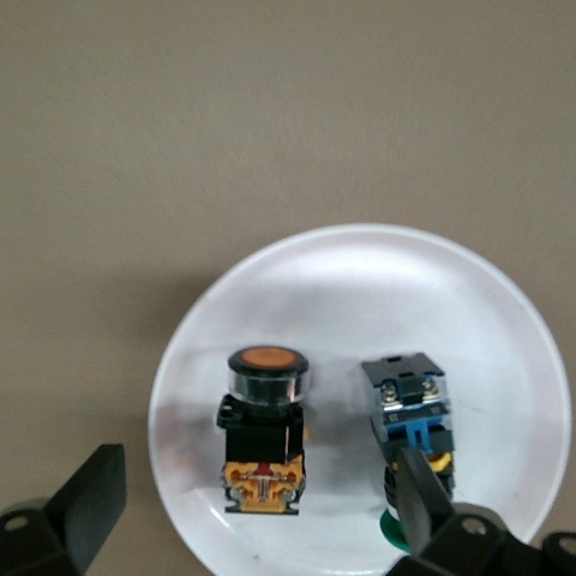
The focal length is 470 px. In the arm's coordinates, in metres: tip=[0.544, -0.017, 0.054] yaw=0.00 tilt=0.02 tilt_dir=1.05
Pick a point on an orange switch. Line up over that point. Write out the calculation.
Orange switch: pixel (264, 430)
Going straight down, the gripper lands at: (267, 431)
Error right in the picture ≈ -0.001 m
Error up in the picture ≈ 0.001 m
Picture right, in the arm's axes = (cos(yaw), sin(yaw)) = (cos(0.00), sin(0.00)) = (1.000, 0.000)
Picture up, in the arm's axes = (-sin(yaw), cos(yaw)) = (0.000, 1.000)
Move = error right · picture right + error up · picture up = -0.001 · (1.000, 0.000) + 0.001 · (0.000, 1.000) = (-0.001, 0.001) m
Target = tip + move = (0.544, -0.017) + (-0.001, 0.001) = (0.543, -0.016) m
Length of the move = √((-0.001)² + 0.001²) = 0.001 m
Lined up already (within 0.02 m)? 0.001 < 0.02, so yes
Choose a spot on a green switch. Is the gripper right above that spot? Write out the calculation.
Green switch: pixel (413, 432)
Going straight down, the gripper lands at: (267, 431)
Error right in the picture ≈ 0.059 m
Error up in the picture ≈ -0.001 m
Picture right, in the arm's axes = (cos(yaw), sin(yaw)) = (cos(0.00), sin(0.00)) = (1.000, 0.000)
Picture up, in the arm's axes = (-sin(yaw), cos(yaw)) = (0.000, 1.000)
Move = error right · picture right + error up · picture up = 0.059 · (1.000, 0.000) + (-0.001) · (0.000, 1.000) = (0.059, -0.001) m
Target = tip + move = (0.544, -0.017) + (0.059, -0.001) = (0.603, -0.018) m
Length of the move = √(0.059² + (-0.001)²) = 0.059 m
Lined up (within 0.02 m)? 0.059 ≥ 0.02, so no
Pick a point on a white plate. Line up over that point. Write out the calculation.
White plate: pixel (485, 312)
Going straight down, the gripper lands at: (267, 431)
Error right in the picture ≈ 0.097 m
Error up in the picture ≈ 0.044 m
Picture right, in the arm's axes = (cos(yaw), sin(yaw)) = (cos(0.00), sin(0.00)) = (1.000, 0.000)
Picture up, in the arm's axes = (-sin(yaw), cos(yaw)) = (0.000, 1.000)
Move = error right · picture right + error up · picture up = 0.097 · (1.000, 0.000) + 0.044 · (0.000, 1.000) = (0.097, 0.044) m
Target = tip + move = (0.544, -0.017) + (0.097, 0.044) = (0.641, 0.027) m
Length of the move = √(0.097² + 0.044²) = 0.107 m
Lined up already (within 0.02 m)? 0.107 ≥ 0.02, so no
